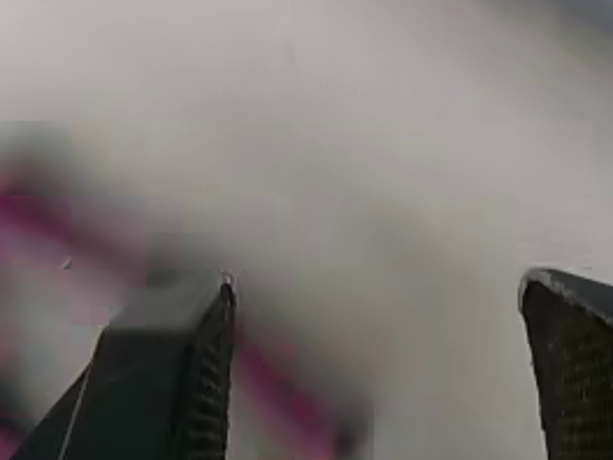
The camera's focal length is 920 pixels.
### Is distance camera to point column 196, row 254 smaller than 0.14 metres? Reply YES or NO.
NO

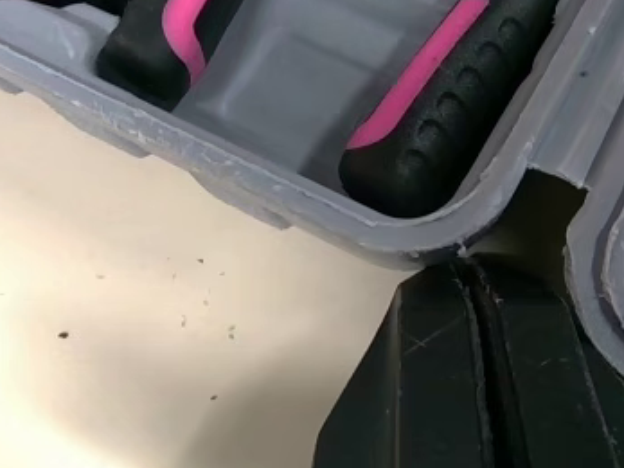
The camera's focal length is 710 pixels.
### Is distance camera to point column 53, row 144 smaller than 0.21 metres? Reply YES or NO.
YES

